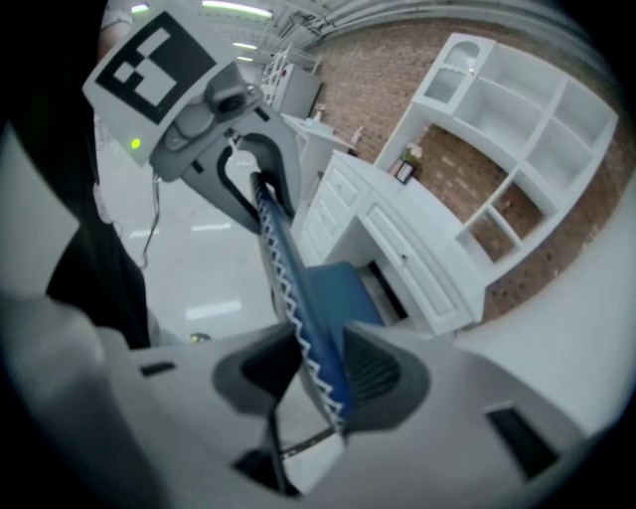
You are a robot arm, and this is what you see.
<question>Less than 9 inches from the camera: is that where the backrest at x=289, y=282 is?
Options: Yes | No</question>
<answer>Yes</answer>
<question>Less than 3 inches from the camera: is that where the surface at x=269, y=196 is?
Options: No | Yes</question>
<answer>No</answer>
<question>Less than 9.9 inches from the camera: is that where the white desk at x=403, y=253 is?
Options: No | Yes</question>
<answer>No</answer>
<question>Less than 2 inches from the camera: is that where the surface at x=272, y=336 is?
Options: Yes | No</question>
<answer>No</answer>
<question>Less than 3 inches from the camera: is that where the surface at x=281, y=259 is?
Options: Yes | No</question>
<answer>No</answer>
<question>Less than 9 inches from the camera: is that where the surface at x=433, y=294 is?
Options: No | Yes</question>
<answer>No</answer>
